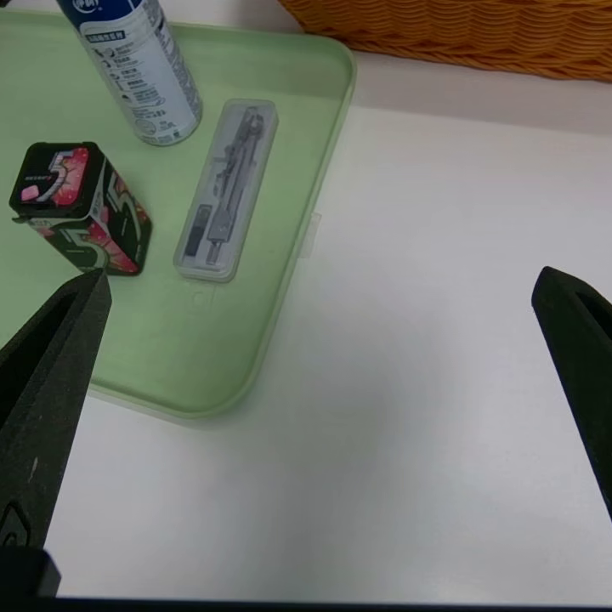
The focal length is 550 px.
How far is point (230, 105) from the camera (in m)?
0.361
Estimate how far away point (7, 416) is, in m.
0.086
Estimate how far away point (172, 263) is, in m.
0.337
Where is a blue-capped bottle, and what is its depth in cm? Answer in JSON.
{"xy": [121, 26], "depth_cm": 28.4}
